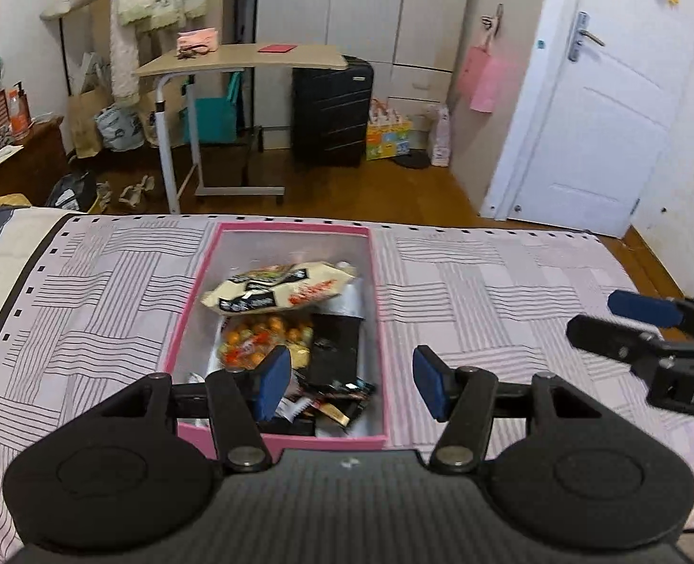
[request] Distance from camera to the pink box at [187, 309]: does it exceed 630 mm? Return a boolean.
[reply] False
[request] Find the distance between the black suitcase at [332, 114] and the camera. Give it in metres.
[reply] 1.483 m
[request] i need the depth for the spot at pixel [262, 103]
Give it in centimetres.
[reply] 158.2 cm
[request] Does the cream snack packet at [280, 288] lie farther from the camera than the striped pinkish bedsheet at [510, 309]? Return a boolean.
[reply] False
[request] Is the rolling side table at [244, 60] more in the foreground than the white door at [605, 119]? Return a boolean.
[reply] True
